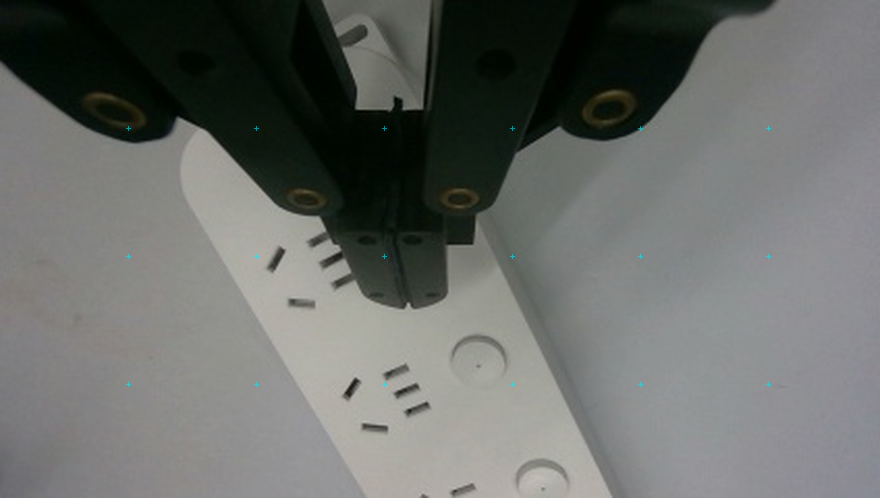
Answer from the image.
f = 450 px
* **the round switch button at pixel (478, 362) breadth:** 0.014 metres
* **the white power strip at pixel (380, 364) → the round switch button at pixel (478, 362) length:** 0.027 metres
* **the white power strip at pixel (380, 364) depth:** 0.126 metres
